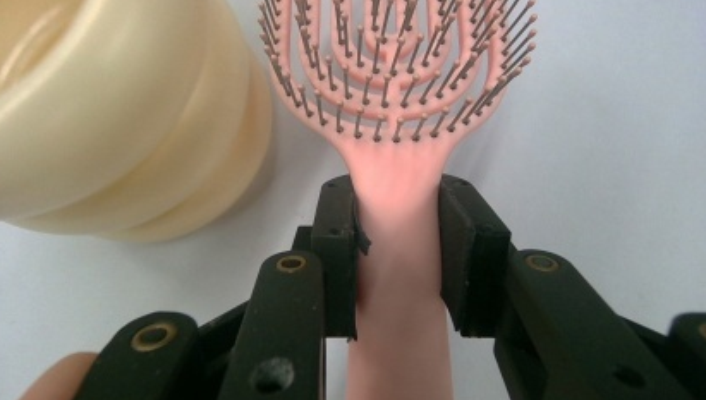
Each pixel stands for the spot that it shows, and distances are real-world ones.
How far is it from pixel [485, 306] over to pixel [272, 236]? ~4.5 inches
the depth at pixel [699, 162]? ~6.3 inches
Is pixel [632, 196] set back farther from the camera than pixel [485, 306]? (Y/N) Y
Less than 0.8 inches between the lens and pixel [605, 388]? (Y/N) N
Could you tell me how far apart pixel [605, 388] and pixel [699, 162] really are? ~6.8 inches
How far does the camera sit from pixel [272, 236]? ~6.5 inches
What depth does the camera see pixel [536, 74] at? ~6.8 inches
